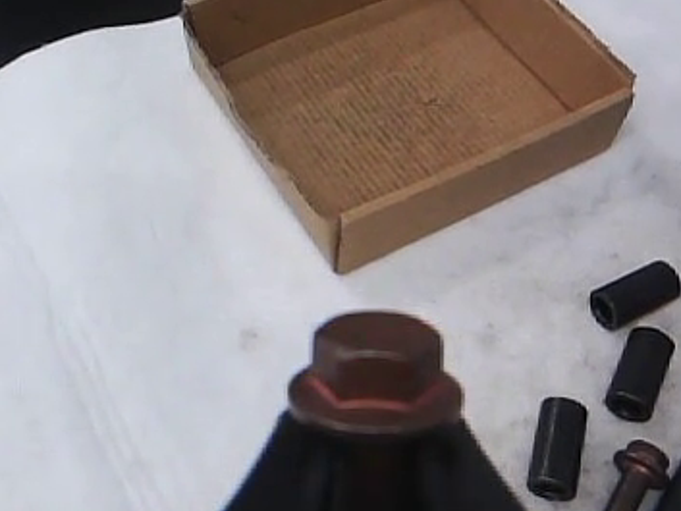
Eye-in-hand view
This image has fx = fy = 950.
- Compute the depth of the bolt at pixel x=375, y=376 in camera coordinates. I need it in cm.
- Approximately 10.3 cm
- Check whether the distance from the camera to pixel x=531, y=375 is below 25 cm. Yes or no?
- No
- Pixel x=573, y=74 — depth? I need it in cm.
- Approximately 45.0 cm
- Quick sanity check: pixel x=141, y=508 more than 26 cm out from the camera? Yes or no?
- Yes
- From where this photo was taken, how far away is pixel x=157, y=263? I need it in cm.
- Approximately 40.9 cm
